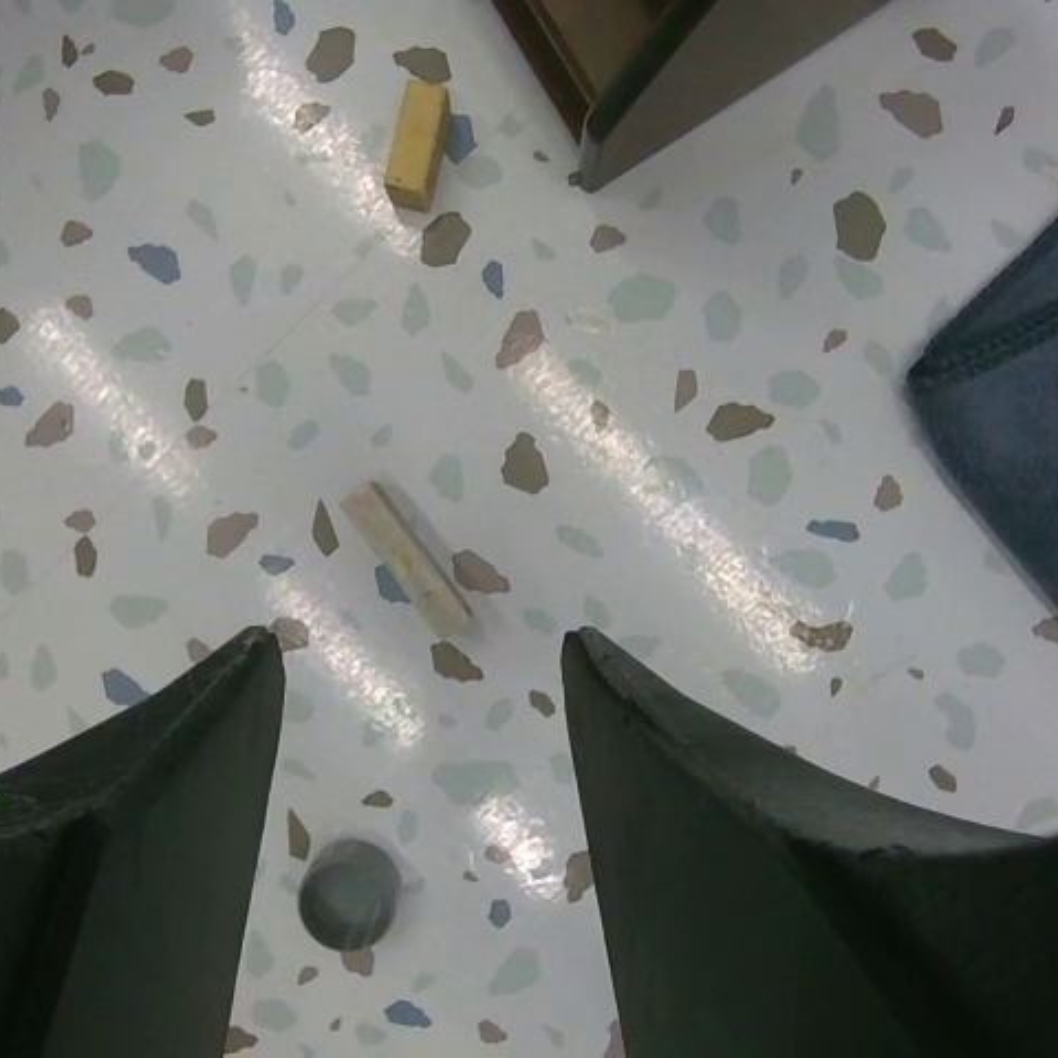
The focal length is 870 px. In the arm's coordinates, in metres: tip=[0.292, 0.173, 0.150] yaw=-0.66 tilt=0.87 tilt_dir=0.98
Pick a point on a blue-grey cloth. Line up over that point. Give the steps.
Blue-grey cloth: at (1015, 380)
Going straight down, the gripper lands at: (456, 596)
Offset right in the image: about 0.167 m
Offset up in the image: about 0.065 m
Image right, in the arm's axes = (cos(yaw), sin(yaw)) = (cos(-0.66), sin(-0.66)) = (0.790, -0.613)
Image up, in the arm's axes = (-sin(yaw), cos(yaw)) = (0.613, 0.790)
Move = offset right * image right + offset up * image up = 0.167 * (0.790, -0.613) + 0.065 * (0.613, 0.790) = (0.172, -0.051) m
Goal = tip + move = (0.292, 0.173) + (0.172, -0.051) = (0.464, 0.122) m
Distance to move = sqrt(0.172^2 + (-0.051)^2) = 0.179 m
Lined up to begin with (within 0.02 m)? 0.179 >= 0.02, so no
